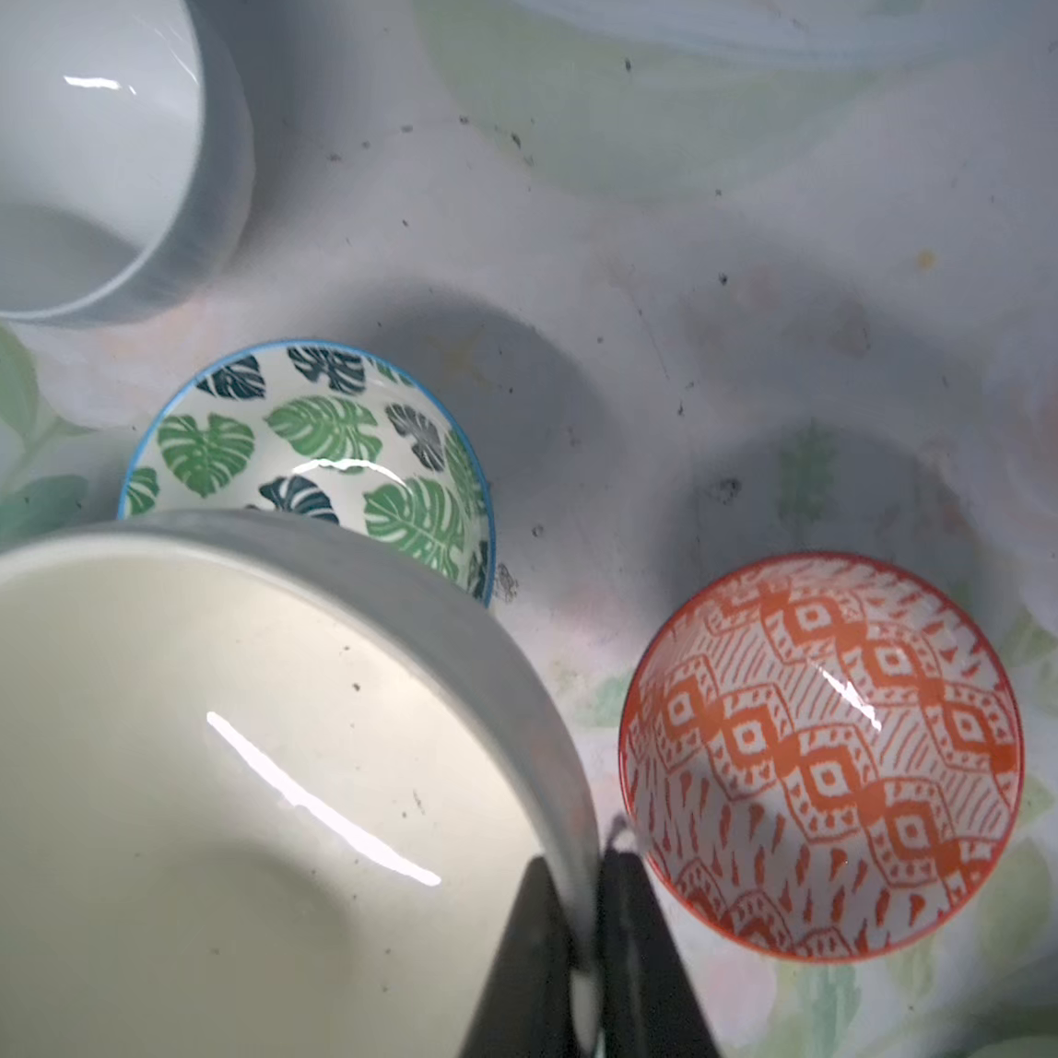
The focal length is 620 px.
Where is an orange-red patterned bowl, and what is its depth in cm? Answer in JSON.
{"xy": [821, 718], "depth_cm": 23.0}
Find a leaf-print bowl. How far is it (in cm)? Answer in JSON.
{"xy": [305, 429], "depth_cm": 22.5}
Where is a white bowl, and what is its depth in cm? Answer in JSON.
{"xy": [41, 84], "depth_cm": 22.9}
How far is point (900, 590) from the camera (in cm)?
18.6
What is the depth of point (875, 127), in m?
0.227
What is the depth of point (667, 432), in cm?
23.9
